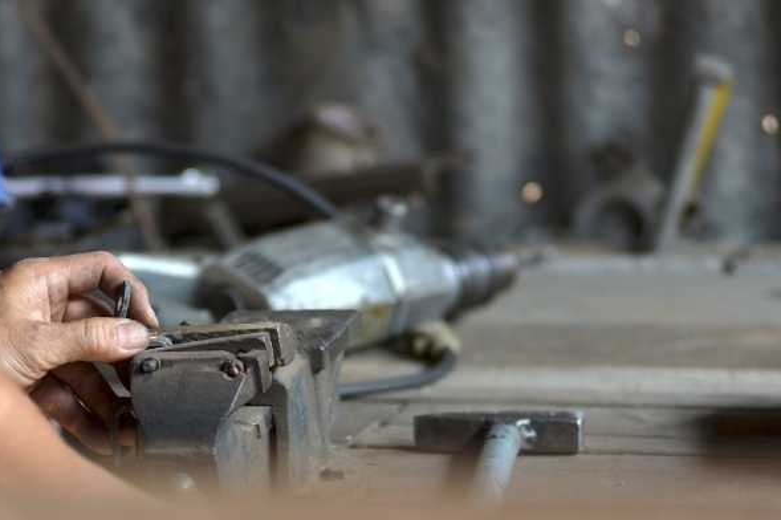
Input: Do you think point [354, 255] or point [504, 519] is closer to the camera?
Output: Point [504, 519]
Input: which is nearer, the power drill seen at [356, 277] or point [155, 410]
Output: Point [155, 410]
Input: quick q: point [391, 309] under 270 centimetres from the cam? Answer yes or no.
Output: Yes
